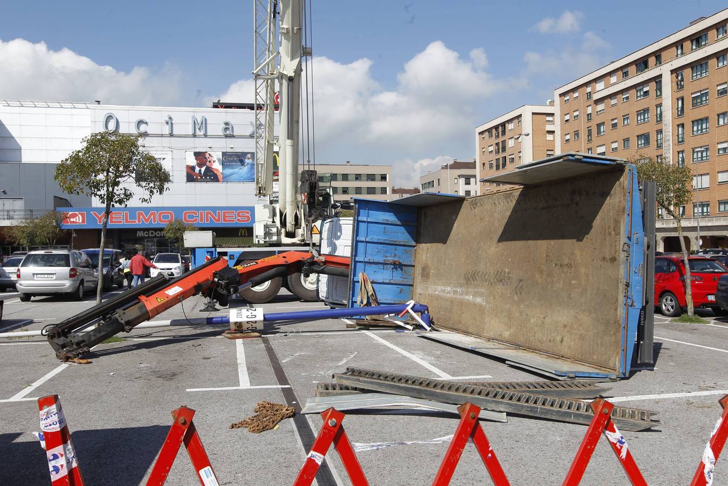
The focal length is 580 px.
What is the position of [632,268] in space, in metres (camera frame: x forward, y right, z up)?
(6.96, 3.24, -0.30)

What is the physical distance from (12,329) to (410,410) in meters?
10.1

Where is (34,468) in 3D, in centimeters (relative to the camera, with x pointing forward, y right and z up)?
(432, -247, -169)

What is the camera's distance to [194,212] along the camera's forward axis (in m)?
44.2

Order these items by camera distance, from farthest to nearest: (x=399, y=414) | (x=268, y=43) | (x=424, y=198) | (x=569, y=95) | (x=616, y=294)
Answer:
(x=569, y=95)
(x=268, y=43)
(x=424, y=198)
(x=616, y=294)
(x=399, y=414)

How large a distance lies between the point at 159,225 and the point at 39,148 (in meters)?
21.2

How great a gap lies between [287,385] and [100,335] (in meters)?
3.50

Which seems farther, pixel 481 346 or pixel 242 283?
pixel 242 283

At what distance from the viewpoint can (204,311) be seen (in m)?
14.2

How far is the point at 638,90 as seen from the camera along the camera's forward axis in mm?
56750

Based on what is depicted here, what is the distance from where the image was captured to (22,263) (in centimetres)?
1838

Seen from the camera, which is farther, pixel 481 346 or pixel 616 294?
pixel 481 346

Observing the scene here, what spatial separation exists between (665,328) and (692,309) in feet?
5.13

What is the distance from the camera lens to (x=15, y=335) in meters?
9.94

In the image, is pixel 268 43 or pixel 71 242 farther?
pixel 71 242

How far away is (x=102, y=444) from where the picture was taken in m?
4.80

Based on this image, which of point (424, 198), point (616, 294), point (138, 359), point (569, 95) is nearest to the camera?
point (616, 294)

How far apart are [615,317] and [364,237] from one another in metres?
6.03

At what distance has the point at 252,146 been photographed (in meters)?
51.6

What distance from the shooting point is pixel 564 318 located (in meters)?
7.90

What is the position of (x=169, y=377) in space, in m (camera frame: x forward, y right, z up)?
(7.31, -2.46, -1.70)

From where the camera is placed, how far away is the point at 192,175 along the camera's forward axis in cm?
5197

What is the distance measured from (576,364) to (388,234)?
5.72m
